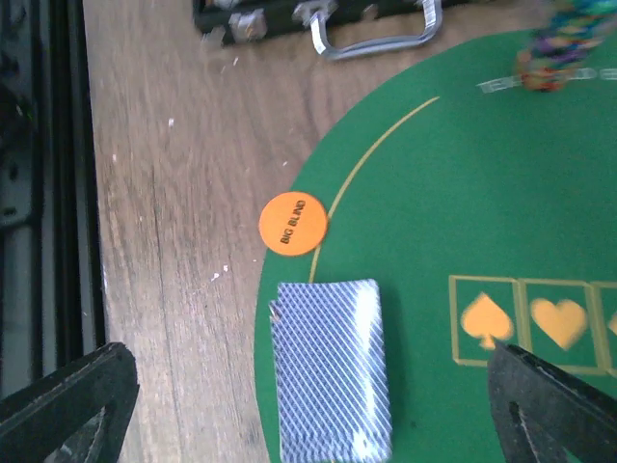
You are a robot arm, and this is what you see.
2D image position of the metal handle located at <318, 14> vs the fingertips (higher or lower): Higher
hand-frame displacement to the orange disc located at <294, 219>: 0.5 inches to the left, 1.4 inches down, 7.0 inches forward
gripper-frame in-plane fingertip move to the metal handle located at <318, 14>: 0.2 inches to the right, 4.0 inches up
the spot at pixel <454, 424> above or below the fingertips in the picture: Below
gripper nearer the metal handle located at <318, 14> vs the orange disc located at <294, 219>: The orange disc
